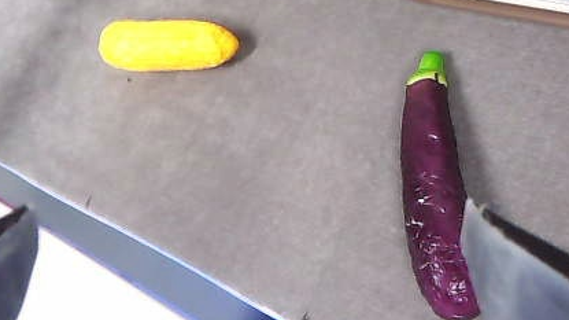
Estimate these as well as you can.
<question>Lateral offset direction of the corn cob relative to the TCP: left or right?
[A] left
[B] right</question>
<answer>[A]</answer>
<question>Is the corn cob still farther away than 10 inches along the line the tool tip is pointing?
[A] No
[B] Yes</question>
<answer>[B]</answer>
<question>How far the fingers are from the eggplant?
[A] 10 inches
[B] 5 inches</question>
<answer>[A]</answer>
